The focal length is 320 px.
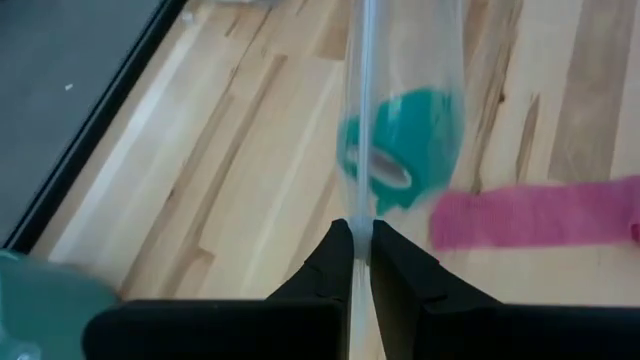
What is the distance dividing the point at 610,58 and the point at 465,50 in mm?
143

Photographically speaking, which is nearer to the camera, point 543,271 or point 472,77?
point 543,271

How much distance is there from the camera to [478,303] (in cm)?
5.7

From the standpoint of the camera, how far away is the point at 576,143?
321 mm

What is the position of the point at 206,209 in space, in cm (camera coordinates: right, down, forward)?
(-13.1, 3.0, 36.4)

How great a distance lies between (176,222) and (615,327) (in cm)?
38.7

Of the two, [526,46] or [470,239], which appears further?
[526,46]

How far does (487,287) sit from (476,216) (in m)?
0.066

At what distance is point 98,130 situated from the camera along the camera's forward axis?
43.0 cm

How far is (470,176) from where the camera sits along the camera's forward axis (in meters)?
0.329

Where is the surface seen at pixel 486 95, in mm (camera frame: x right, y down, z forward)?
(180, -96, 354)

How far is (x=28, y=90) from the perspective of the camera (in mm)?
1704

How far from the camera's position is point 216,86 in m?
0.420

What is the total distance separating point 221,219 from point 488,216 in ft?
0.905

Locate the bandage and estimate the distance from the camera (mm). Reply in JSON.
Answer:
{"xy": [540, 216], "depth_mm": 303}

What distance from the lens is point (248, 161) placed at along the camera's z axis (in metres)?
0.373

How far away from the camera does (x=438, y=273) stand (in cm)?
6.9
